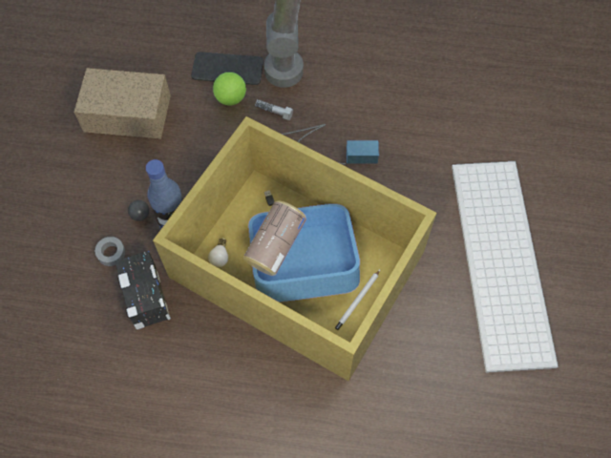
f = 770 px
Question: 3.1 ft — is the ball at (138, 210) closer than that to the camera? Reply YES or NO.
Answer: NO

Question: quick check: the can at (275, 238) or the phone at (227, 63) closer to cam?
Answer: the can

Question: Estimate the distance that separates point (475, 265) and the can at (275, 238).
Answer: ~1.3 ft

Question: distance from camera to point (572, 209)?
Answer: ~5.1 ft

Question: Could you estimate how far the bin at (314, 257) is from the camera?
Answer: ~4.9 ft

